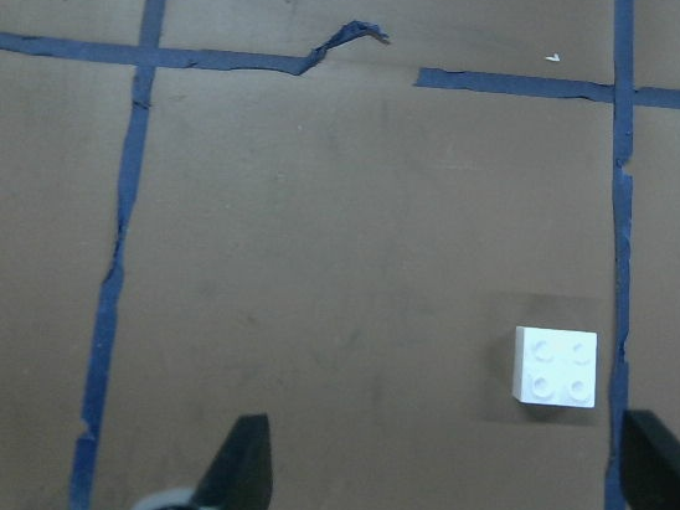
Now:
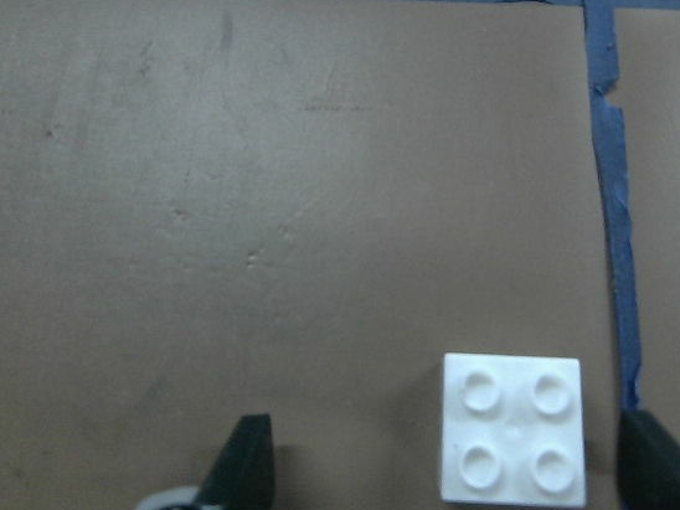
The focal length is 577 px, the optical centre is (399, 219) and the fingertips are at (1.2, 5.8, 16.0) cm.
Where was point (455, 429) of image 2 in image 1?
[529, 368]
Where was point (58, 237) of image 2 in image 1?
[292, 246]
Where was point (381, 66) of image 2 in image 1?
[484, 139]
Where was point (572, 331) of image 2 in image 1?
[590, 314]
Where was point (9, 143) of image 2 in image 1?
[254, 184]
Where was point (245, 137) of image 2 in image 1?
[399, 183]
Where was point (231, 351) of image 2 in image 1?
[396, 317]
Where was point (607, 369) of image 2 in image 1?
[609, 336]
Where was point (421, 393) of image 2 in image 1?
[503, 345]
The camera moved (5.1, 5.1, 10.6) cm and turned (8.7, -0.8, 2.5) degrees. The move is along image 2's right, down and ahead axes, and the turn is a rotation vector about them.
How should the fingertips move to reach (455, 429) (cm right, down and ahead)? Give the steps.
Same point in image 1: (529, 368)
Lens distortion: small
Without the rotation = (529, 368) rotated by (-8.7, 0.8, -2.5) degrees = (553, 460)
Parallax in x = 553 - 455 = 98 px
Pixels from centre = 553 - 399 = 154 px
Depth = (focal length * move right - pixels from centre * move ahead) / parallax = (577 * 5.1 - 154 * 10.6) / 98 = (2942.7 - 1632.4) / 98 = 1310.3 / 98 = 13.4 cm
Right of the camera = (x - centre x) * depth / focal length = (455 - 399) * 13.4 / 577 = 1.3 cm
Down from the camera = (y - centre y) * depth / focal length = (429 - 219) * 13.4 / 577 = 4.9 cm
From the fingertips = (right, down, depth) - fingertips = (1.3, 4.9, 13.4) - (1.2, 5.8, 16.0) = (0.1, -0.9, -2.6) cm
If I closed now, would that point be between the fingertips? maybe
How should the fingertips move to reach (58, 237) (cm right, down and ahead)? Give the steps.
Same point in image 1: (292, 246)
Lens distortion: small
Without the rotation = (292, 246) rotated by (-8.7, 0.8, -2.5) degrees = (302, 340)
Parallax in x = 302 - 58 = 244 px
Pixels from centre = 302 - 399 = -97 px
Depth = (focal length * move right - pixels from centre * move ahead) / parallax = (577 * 5.1 - (-97) * 10.6) / 244 = (2942.7 - (-1028.2)) / 244 = 3970.9 / 244 = 16.3 cm
Right of the camera = (x - centre x) * depth / focal length = (58 - 399) * 16.3 / 577 = -9.6 cm
Down from the camera = (y - centre y) * depth / focal length = (237 - 219) * 16.3 / 577 = 0.5 cm
From the fingertips = (right, down, depth) - fingertips = (-9.6, 0.5, 16.3) - (1.2, 5.8, 16.0) = (-10.8, -5.3, 0.3) cm
If I closed now, would that point be between the fingertips? no
